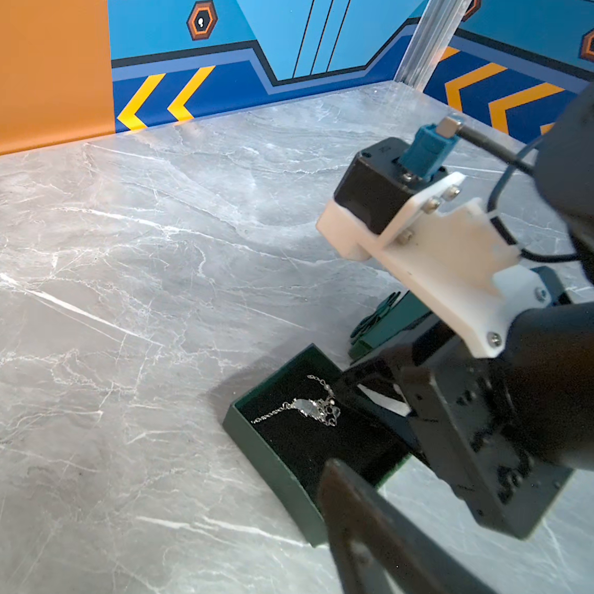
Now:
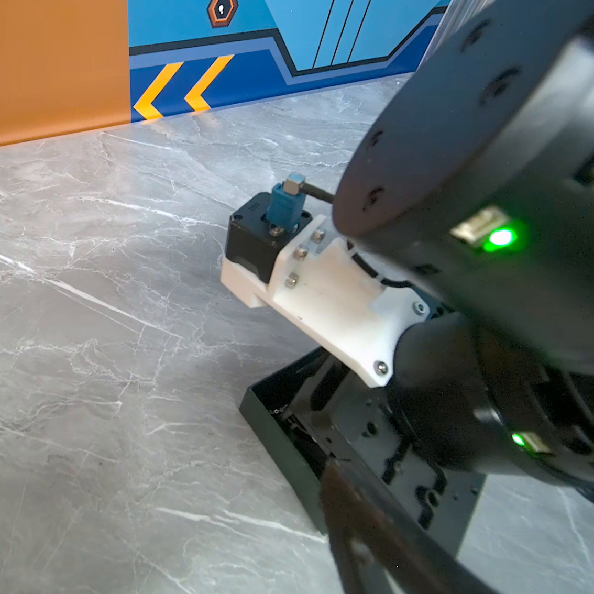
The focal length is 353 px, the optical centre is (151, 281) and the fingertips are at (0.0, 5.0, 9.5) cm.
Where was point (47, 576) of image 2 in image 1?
[25, 590]
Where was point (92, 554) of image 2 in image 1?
[72, 566]
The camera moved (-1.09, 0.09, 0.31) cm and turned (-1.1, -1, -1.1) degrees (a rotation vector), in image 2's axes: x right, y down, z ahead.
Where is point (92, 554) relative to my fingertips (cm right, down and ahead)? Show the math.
Same point in image 1: (72, 566)
Lens distortion: small
Without the rotation = (72, 566) rotated by (1.1, 1, 1.1) degrees = (74, 552)
Shift in x = 74 − 92 = -18 px
Pixels from centre = 74 − 151 = -77 px
Depth = (focal length × move right − pixels from centre × move ahead) / shift = (353 × (-1.09) − (-77) × 0.31) / (-18) = (-384.77 − (-23.87)) / (-18) = -360.9 / (-18) = 20.0 cm
Right of the camera ≈ -3.3 cm
Down from the camera ≈ 14.5 cm
Offset = (right, down, depth) − fingertips = (-3.3, 14.5, 20.0) − (0.0, 5.0, 9.5) = (-3.3, 9.5, 10.5) cm
Between the fingers? no
